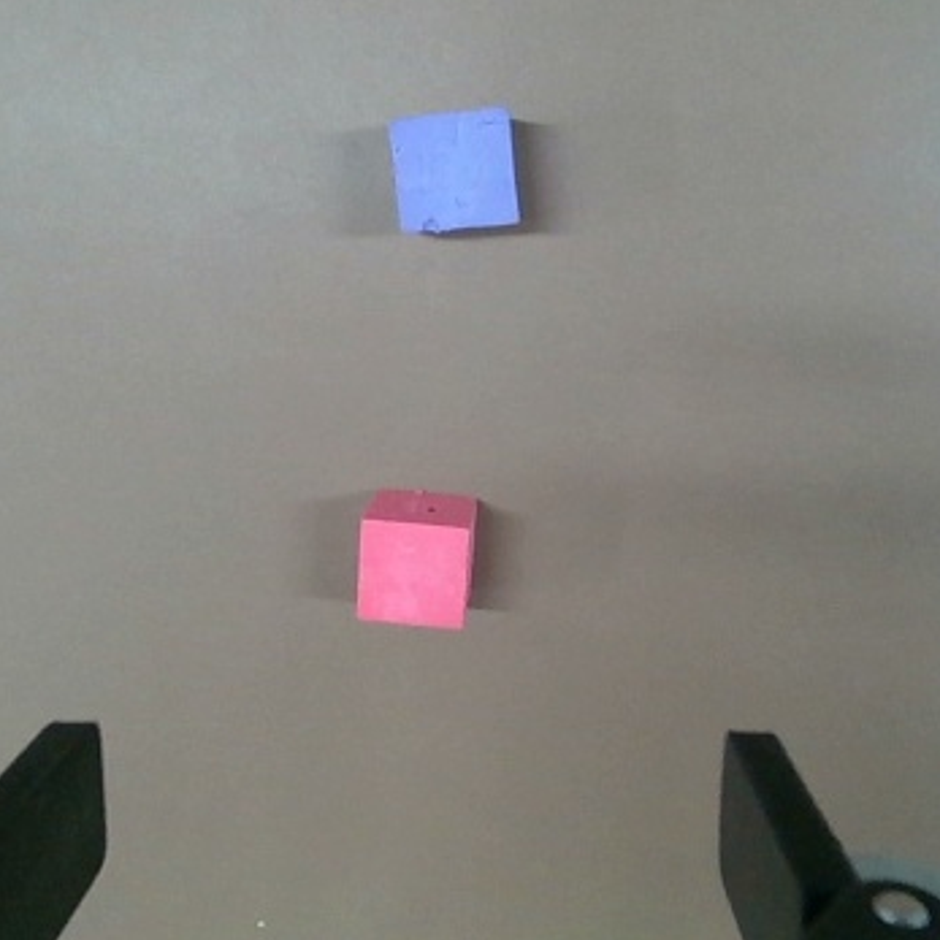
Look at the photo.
the block located at (413, 543) left-right offset:
left: 2.7 cm
axial distance tip to the block located at (413, 543):
40.7 cm
